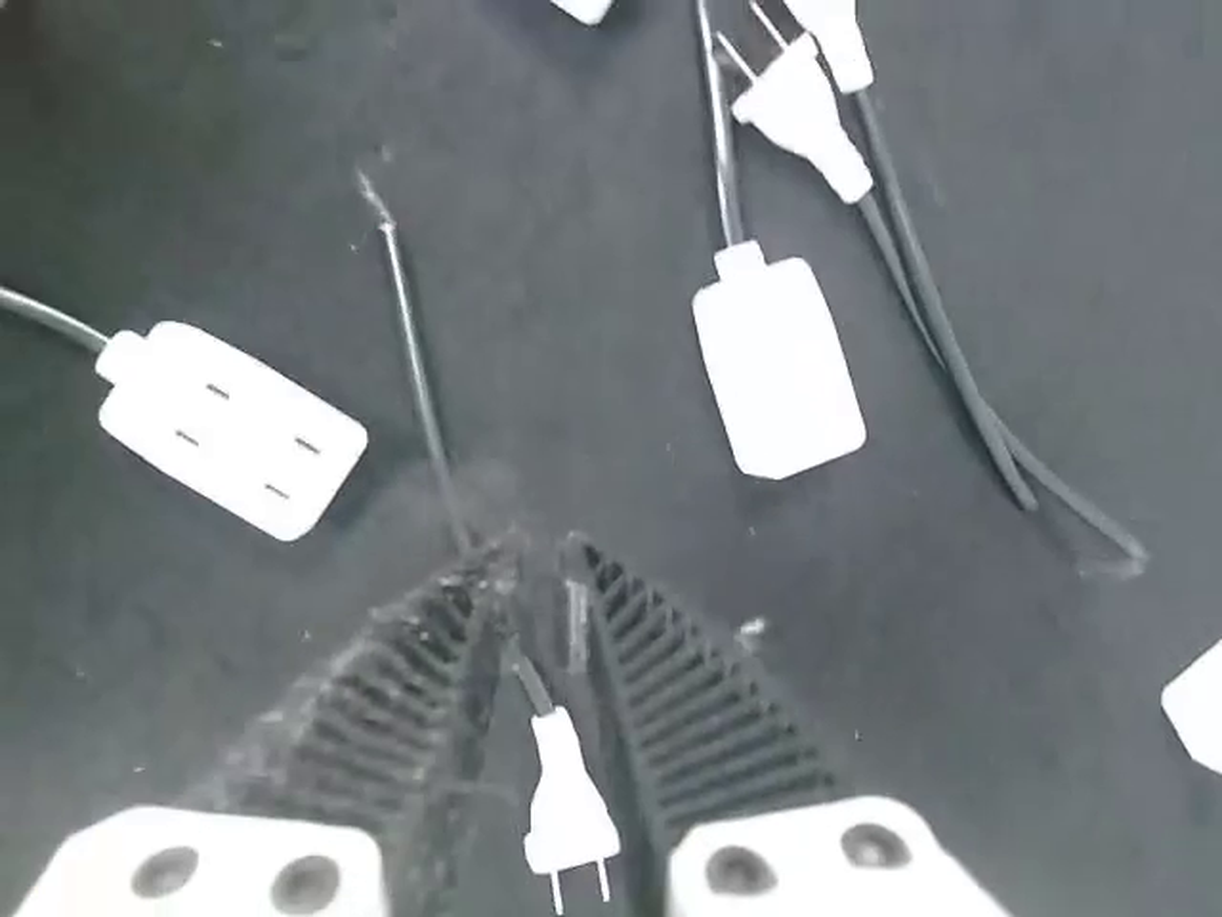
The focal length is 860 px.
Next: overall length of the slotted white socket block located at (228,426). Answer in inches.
About 2.3 inches
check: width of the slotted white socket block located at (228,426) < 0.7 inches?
No
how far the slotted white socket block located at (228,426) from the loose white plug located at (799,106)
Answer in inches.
About 6.1 inches
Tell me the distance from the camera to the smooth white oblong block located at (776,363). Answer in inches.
About 8.6 inches
